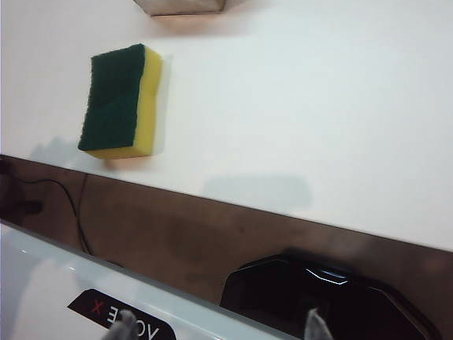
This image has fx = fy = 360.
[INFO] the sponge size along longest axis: 10.9 centimetres
